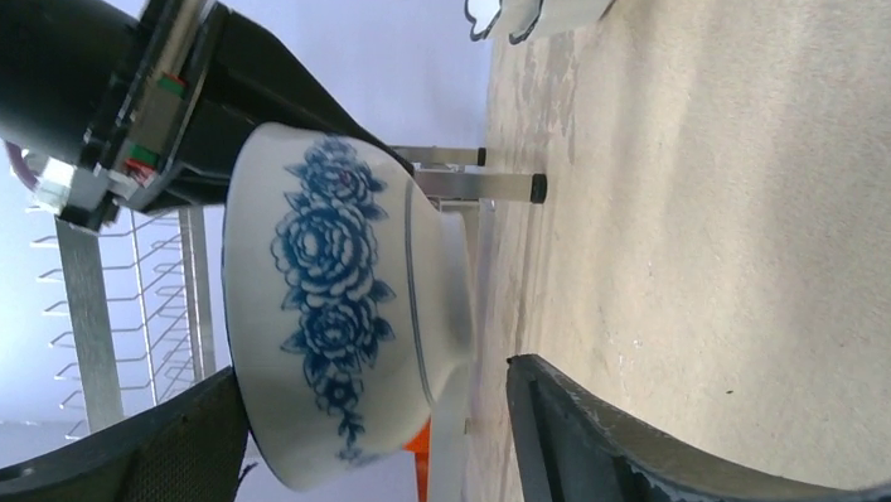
the blue-patterned bowl at (332, 304) horizontal offset from tool tip: Left 0.5 inches
